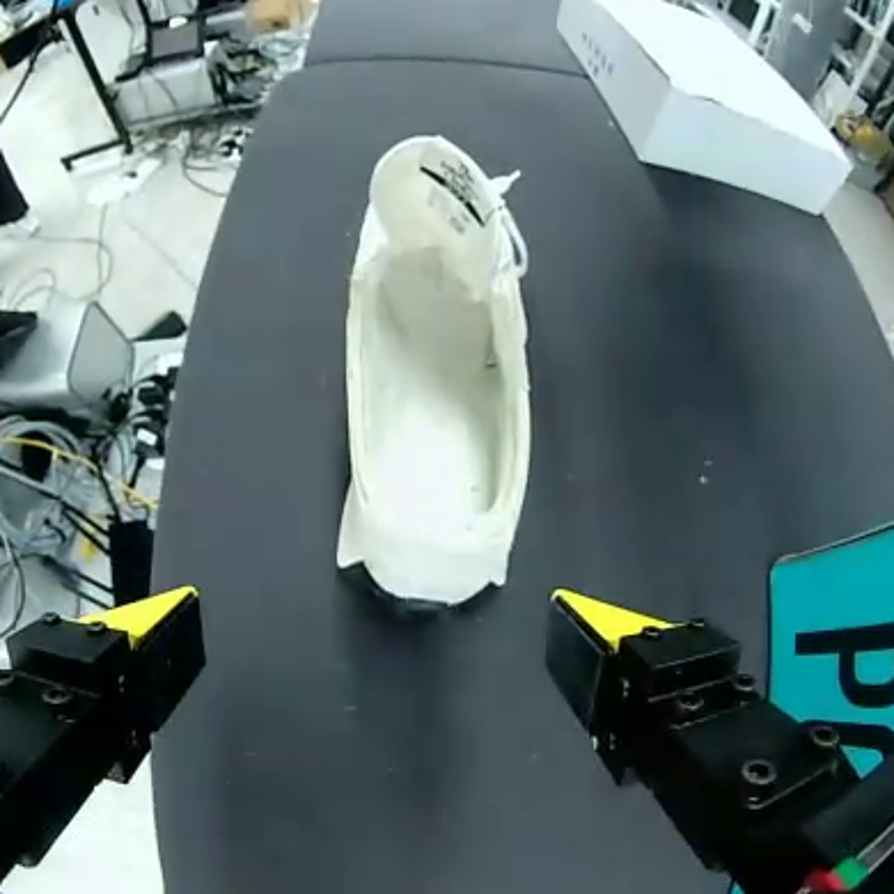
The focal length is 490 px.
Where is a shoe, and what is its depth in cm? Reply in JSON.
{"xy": [473, 459], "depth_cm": 25.4}
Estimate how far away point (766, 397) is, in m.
0.289
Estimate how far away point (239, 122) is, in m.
1.558
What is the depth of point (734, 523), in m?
0.257
